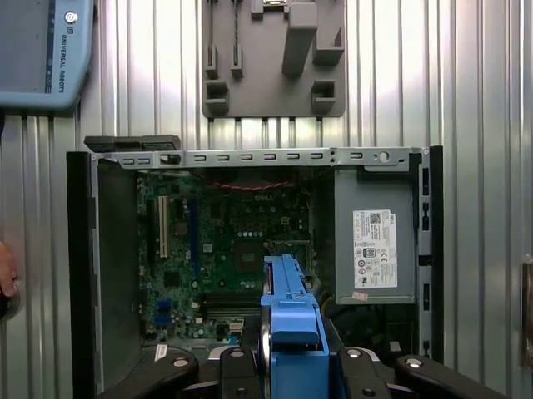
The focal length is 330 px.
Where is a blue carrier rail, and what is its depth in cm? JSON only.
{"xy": [291, 319], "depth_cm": 12.5}
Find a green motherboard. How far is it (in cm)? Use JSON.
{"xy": [234, 241], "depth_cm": 46.8}
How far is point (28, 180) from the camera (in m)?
0.487
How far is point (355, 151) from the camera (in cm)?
31.2
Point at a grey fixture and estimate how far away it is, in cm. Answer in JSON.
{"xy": [275, 58], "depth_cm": 47.8}
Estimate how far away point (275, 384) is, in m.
0.111
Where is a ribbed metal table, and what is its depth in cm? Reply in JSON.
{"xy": [483, 83], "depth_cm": 48.5}
